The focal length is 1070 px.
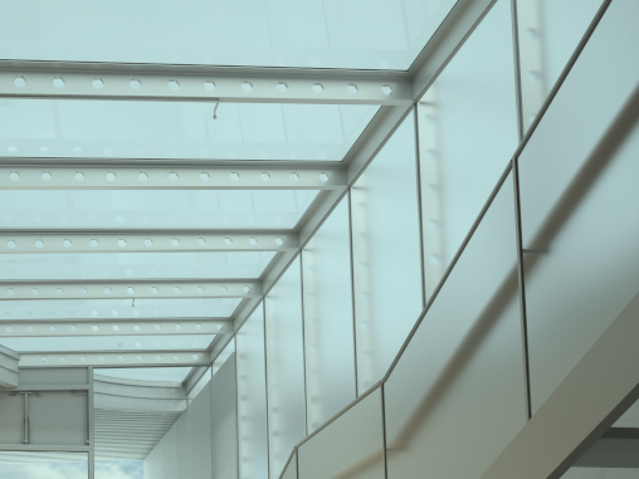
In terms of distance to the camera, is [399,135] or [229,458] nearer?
[399,135]

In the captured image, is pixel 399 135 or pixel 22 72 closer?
pixel 22 72

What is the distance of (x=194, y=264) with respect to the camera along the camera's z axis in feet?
44.3

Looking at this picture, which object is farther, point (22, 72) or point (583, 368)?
point (22, 72)

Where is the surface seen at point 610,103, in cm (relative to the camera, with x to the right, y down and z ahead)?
(89, -38, 365)

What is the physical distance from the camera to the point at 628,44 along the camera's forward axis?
142 inches

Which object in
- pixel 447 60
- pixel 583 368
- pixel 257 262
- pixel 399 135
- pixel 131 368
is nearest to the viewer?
pixel 583 368

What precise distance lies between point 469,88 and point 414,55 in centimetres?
94

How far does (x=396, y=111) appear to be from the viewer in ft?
33.0

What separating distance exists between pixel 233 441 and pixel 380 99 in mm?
7105

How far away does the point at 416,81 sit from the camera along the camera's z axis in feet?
31.7

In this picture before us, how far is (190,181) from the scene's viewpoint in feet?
35.3

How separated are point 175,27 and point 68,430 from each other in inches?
364

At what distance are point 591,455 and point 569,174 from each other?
965 millimetres

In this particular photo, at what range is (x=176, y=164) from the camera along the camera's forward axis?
35.3ft

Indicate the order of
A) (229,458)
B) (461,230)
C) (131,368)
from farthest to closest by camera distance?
(131,368)
(229,458)
(461,230)

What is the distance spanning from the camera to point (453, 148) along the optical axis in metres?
8.84

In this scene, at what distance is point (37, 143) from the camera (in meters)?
10.0

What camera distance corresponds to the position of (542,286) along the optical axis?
3896mm

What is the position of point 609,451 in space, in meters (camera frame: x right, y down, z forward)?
(1.03, 0.74, 3.82)

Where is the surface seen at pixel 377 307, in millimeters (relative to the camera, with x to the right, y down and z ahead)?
(537, 618, 10108)

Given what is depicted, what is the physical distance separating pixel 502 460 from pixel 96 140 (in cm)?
689

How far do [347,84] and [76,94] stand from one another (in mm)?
2245
